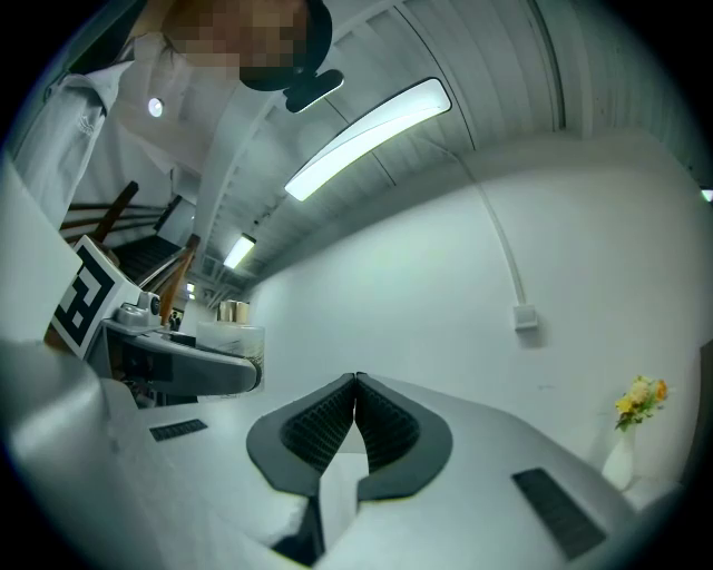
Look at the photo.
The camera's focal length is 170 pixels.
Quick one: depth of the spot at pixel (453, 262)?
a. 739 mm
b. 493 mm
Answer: a
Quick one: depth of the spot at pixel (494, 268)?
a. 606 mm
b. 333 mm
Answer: a
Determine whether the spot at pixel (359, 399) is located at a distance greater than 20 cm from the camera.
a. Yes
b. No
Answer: b
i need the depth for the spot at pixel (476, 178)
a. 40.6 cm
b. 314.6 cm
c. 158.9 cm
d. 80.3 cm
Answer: d
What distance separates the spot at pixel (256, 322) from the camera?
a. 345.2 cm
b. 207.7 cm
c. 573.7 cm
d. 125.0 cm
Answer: b
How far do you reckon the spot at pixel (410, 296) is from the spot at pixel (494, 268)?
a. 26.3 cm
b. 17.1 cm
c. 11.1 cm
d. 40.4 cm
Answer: d
